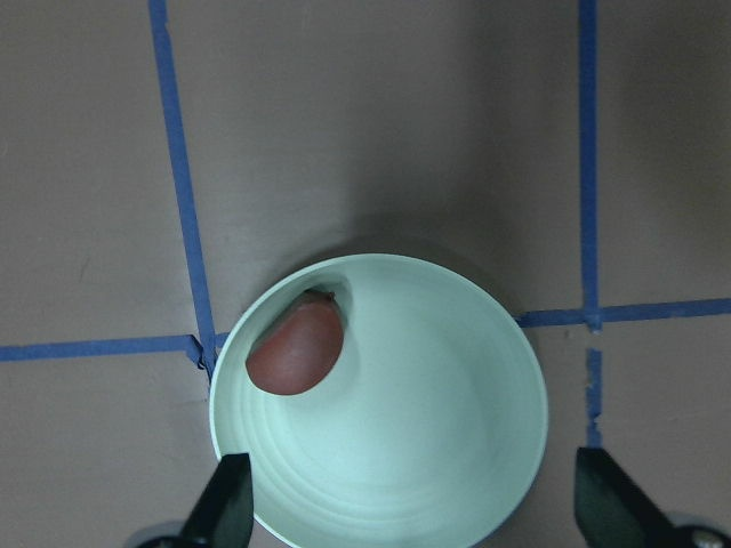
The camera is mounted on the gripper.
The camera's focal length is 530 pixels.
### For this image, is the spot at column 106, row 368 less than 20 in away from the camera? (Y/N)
Y.

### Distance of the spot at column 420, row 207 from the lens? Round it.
~12 in.

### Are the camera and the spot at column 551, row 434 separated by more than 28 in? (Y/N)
N.

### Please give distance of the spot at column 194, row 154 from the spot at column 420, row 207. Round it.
~5 in.

